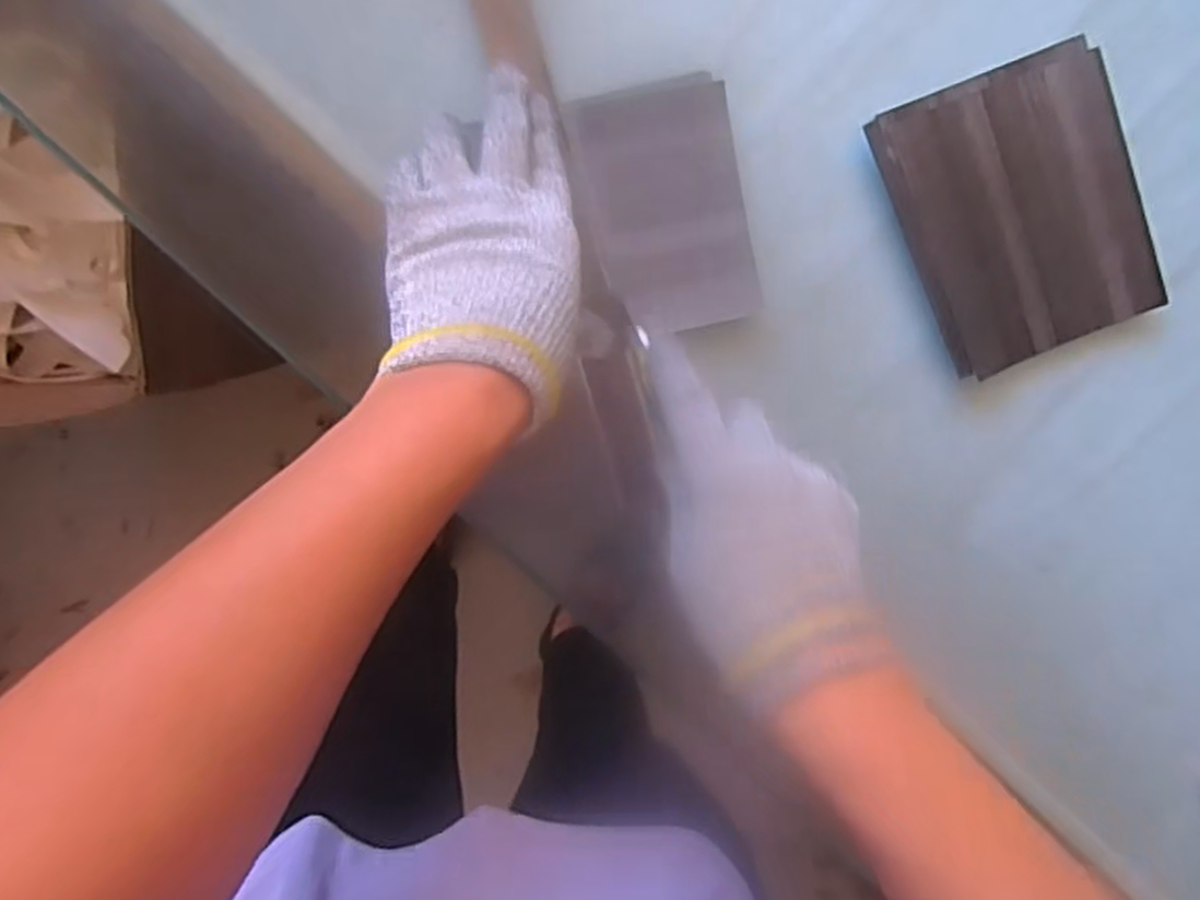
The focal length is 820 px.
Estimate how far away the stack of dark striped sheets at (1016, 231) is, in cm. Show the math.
Endpoints: (974, 77), (1077, 341)
Real size ~ 15.2 cm
Apparent size = sqrt((1077 - 974)**2 + (341 - 77)**2) = 283 px
Distance from the camera = focal length * real size / apparent size = 820 * 15.2 / 283 = 44.0 cm
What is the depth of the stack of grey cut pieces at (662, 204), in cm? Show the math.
Endpoints: (641, 85), (695, 331)
Real size ~ 12.9 cm
Apparent size = sqrt((695 - 641)**2 + (331 - 85)**2) = 252 px
Distance from the camera = focal length * real size / apparent size = 820 * 12.9 / 252 = 42.0 cm
